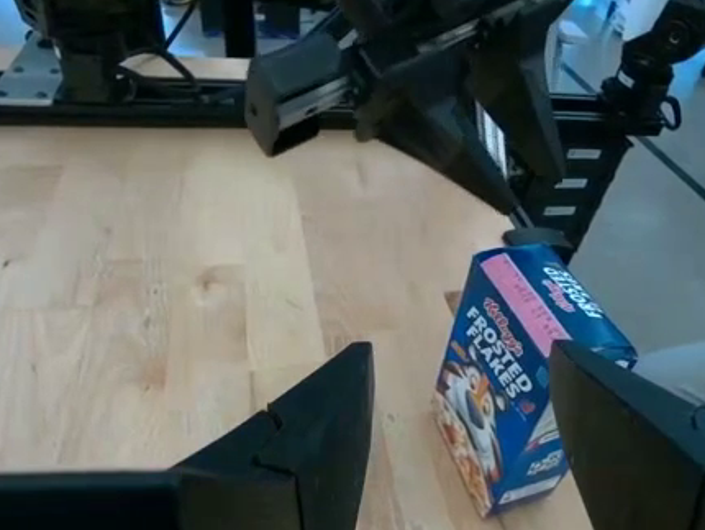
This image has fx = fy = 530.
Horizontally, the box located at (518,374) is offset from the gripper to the right.
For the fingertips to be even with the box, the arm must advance 9 centimetres.
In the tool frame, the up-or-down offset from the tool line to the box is 6 centimetres down.
